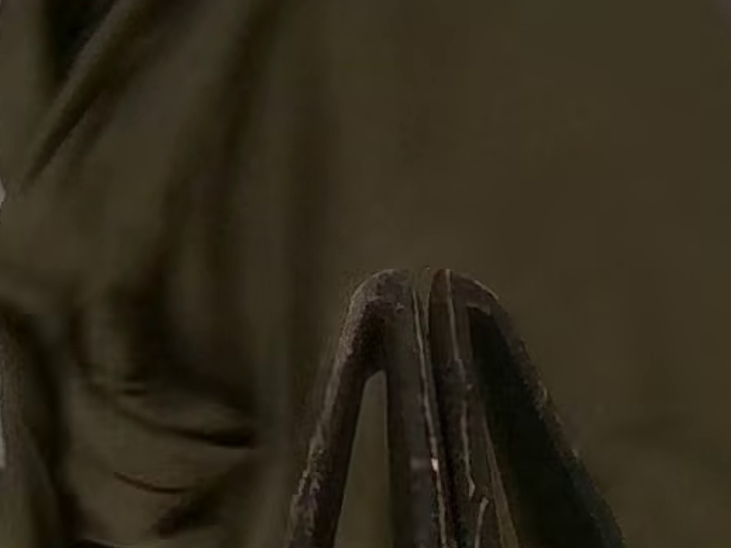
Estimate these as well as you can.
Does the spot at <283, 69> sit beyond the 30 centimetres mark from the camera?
no
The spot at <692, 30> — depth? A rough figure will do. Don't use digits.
twenty-three centimetres
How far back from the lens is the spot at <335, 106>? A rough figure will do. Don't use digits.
twenty-five centimetres
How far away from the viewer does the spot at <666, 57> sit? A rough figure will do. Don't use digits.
twenty-four centimetres
